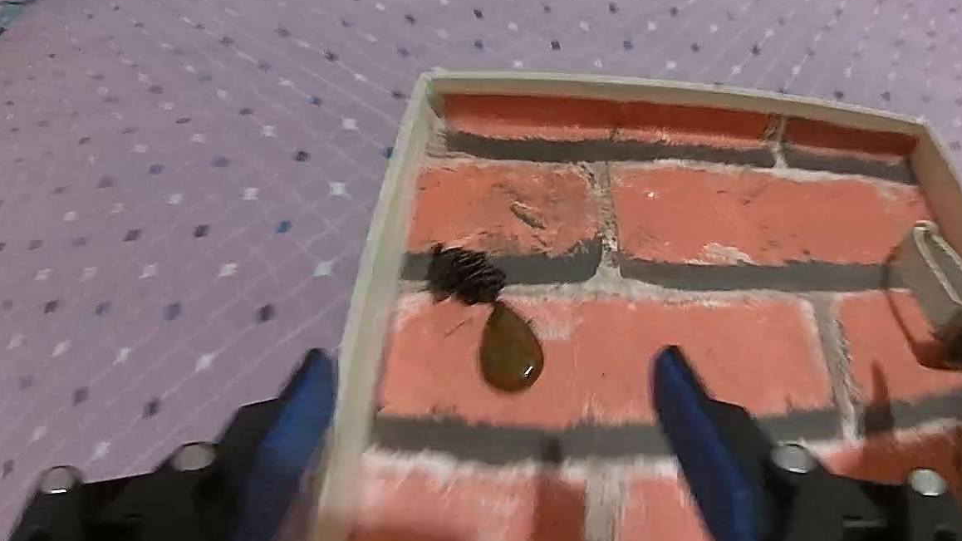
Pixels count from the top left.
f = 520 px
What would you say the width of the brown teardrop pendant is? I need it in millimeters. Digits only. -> 27
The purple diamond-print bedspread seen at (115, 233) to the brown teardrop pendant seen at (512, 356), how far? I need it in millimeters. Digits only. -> 249
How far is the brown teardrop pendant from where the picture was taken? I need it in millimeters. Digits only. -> 199
